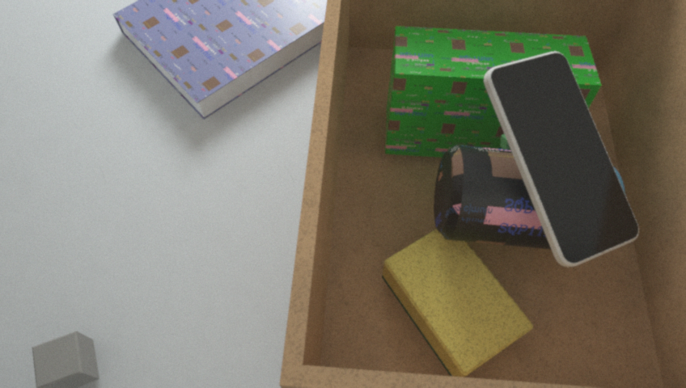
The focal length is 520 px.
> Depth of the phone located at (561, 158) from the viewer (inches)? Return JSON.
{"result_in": 14.6}
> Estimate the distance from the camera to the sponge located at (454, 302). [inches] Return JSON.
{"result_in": 16.3}
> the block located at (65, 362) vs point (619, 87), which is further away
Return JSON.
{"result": "point (619, 87)"}
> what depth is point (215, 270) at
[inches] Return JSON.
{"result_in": 18.4}
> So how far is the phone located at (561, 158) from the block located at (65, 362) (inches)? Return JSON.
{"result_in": 15.8}
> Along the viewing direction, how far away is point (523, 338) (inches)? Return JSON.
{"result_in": 17.2}
